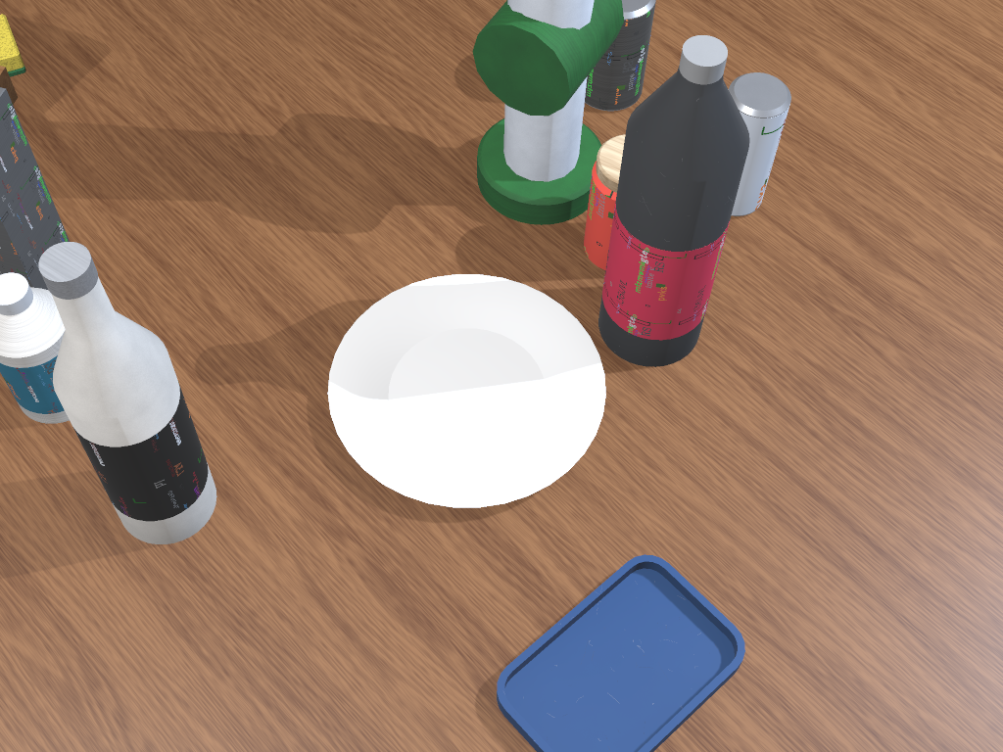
(1) Please report the distance between the lens and the bottle @ <673, 210>. Give it in cm.
Solution: 90.2 centimetres
(2) Say the depth of the point at <69, 316>. Give it in cm.
Solution: 76.1 centimetres
(3) Let me know the depth of the plate @ <466, 391>. Give it in cm.
Solution: 104.8 centimetres
(4) How much distance separates the camera from the point at <702, 33>? Give it in cm.
Solution: 129.6 centimetres
(5) The point at <182, 493> — depth? Give it in cm.
Solution: 92.4 centimetres
(6) From this vantage point, how far off is the point at <667, 19>? Give it in cm.
Solution: 130.7 centimetres
(7) dist the bottle @ <673, 210> to the plate @ <466, 391>? Give it in cm.
Solution: 24.8 centimetres
